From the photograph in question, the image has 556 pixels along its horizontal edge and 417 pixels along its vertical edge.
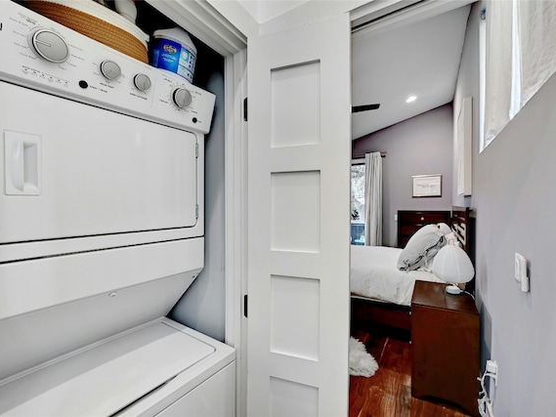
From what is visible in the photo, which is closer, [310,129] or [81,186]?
[81,186]

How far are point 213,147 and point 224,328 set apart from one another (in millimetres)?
800

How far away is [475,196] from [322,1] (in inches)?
81.6

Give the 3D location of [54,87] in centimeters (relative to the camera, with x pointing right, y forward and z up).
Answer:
(-57, 70, 31)

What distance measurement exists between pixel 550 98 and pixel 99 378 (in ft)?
5.17

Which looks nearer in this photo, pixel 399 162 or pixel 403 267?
pixel 403 267

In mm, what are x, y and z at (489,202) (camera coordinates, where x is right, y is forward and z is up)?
(1301, 1608, 37)

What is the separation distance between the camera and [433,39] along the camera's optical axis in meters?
2.74

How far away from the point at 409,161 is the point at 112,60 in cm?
536

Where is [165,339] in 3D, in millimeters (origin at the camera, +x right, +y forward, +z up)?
(-463, 1109, -541)

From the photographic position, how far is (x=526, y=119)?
36.0 inches

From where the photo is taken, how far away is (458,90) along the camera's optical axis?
355cm

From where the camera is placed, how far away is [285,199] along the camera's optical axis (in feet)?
3.25

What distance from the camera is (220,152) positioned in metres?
1.18

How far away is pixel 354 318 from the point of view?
2.76 m

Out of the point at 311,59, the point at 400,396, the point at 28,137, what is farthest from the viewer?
the point at 400,396

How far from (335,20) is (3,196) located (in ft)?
3.47

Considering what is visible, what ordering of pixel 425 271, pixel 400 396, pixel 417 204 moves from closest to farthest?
pixel 400 396 < pixel 425 271 < pixel 417 204

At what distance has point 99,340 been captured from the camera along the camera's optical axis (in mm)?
1026

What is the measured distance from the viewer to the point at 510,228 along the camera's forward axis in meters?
1.14

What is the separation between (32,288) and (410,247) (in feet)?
9.21

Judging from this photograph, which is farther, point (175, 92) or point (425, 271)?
point (425, 271)

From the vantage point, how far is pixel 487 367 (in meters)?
1.42
